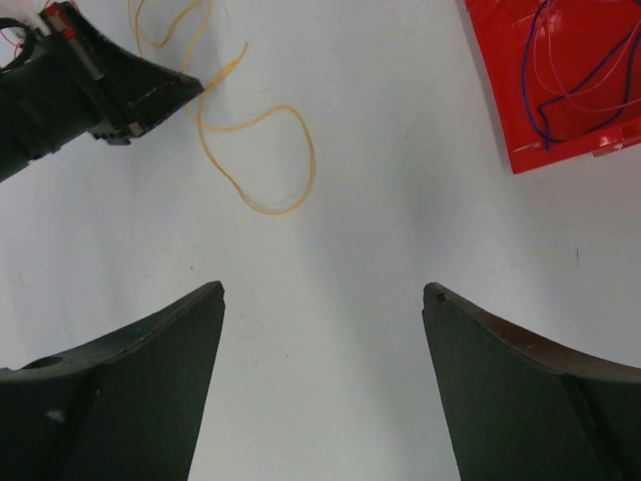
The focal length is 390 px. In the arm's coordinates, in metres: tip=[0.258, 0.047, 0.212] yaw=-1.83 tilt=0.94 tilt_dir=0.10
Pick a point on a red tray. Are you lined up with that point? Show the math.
Red tray: pixel (588, 27)
Going straight down, the gripper lands at: (428, 254)
Error right in the picture ≈ 0.110 m
Error up in the picture ≈ 0.159 m
Picture right, in the arm's axes = (cos(yaw), sin(yaw)) = (cos(-1.83), sin(-1.83)) = (-0.256, -0.967)
Picture up, in the arm's axes = (-sin(yaw), cos(yaw)) = (0.967, -0.256)
Move = error right × picture right + error up × picture up = 0.110 × (-0.256, -0.967) + 0.159 × (0.967, -0.256) = (0.126, -0.147) m
New position = tip + move = (0.258, 0.047) + (0.126, -0.147) = (0.384, -0.100) m
Distance to move = √(0.126² + (-0.147)²) = 0.194 m
Lined up (within 0.02 m)? 0.194 ≥ 0.02, so no
